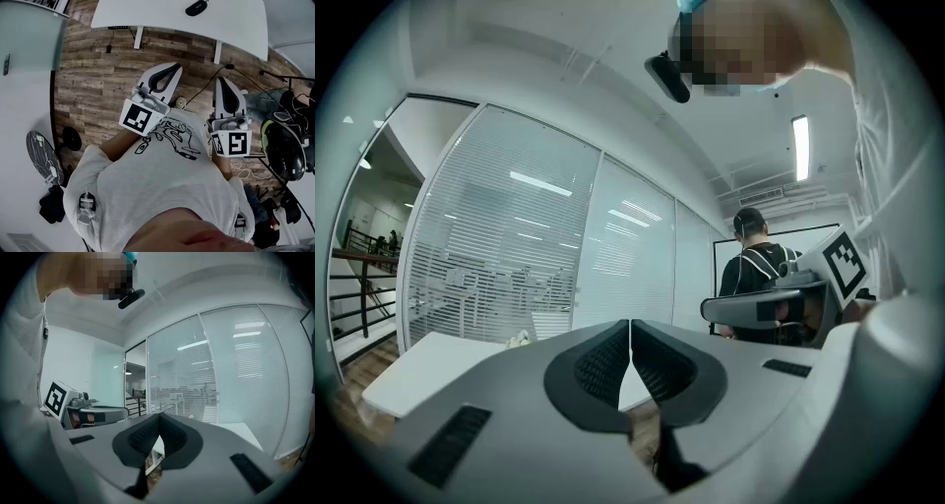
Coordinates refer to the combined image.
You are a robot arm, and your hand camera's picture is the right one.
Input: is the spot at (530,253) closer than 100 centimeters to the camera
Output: Yes.
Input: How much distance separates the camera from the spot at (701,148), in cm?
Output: 204.9 centimeters or so.
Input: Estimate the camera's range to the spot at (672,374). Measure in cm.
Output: I'd estimate 6.5 centimeters.
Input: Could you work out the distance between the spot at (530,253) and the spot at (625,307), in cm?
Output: Just about 81.5 centimeters.
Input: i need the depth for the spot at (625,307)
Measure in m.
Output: It's roughly 1.173 meters from the lens.
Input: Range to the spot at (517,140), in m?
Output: Roughly 0.740 meters from the viewpoint.
